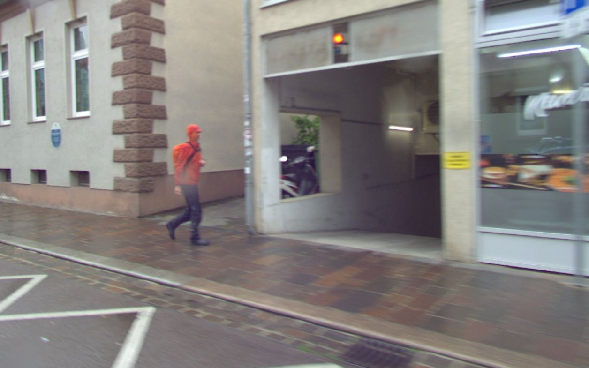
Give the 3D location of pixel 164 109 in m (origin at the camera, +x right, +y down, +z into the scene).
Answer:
(-2.85, -1.58, 9.88)

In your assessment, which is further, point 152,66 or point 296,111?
point 152,66

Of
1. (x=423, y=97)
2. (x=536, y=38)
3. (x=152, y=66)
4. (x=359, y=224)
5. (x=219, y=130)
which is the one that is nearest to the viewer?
(x=536, y=38)

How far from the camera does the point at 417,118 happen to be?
13159mm

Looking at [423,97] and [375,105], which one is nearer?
[375,105]

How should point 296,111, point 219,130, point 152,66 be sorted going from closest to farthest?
point 296,111 < point 152,66 < point 219,130

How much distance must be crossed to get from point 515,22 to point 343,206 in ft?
15.9

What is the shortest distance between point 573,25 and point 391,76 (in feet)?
22.8

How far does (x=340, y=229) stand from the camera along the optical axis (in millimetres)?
9730

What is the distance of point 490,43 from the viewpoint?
227 inches

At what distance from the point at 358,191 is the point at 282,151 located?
10.6ft

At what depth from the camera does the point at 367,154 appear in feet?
35.3

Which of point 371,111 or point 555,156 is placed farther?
point 371,111

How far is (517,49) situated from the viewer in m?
5.65

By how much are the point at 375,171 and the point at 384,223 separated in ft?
4.28

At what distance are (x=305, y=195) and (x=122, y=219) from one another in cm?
395

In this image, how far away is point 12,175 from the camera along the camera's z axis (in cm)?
1242

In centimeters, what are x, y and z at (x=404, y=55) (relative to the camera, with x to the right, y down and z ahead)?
(142, -164, 626)

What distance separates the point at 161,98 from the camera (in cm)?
984

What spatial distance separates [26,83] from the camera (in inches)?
463

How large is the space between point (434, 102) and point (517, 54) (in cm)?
617

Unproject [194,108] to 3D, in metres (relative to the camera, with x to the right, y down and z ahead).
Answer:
(-2.36, -1.72, 10.79)

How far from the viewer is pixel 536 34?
17.8ft
